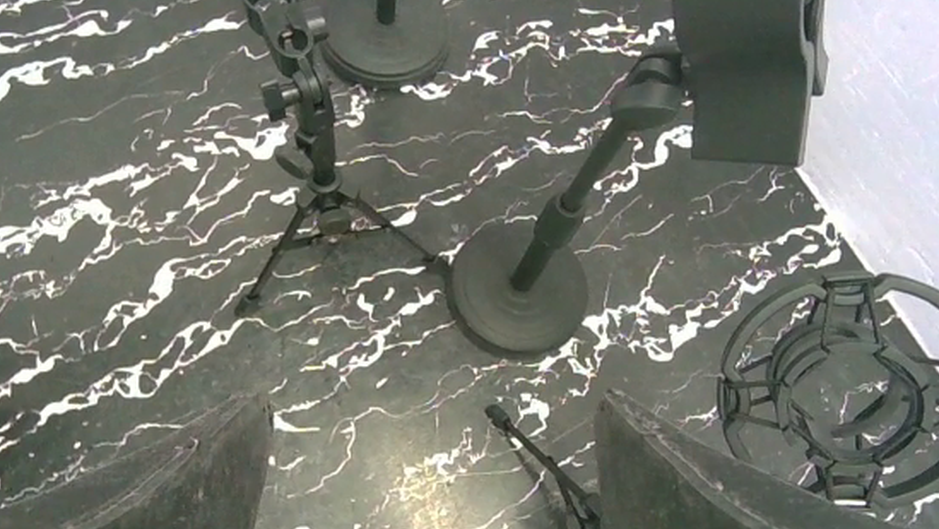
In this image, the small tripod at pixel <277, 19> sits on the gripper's left.
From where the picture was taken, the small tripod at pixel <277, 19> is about 341 mm away.
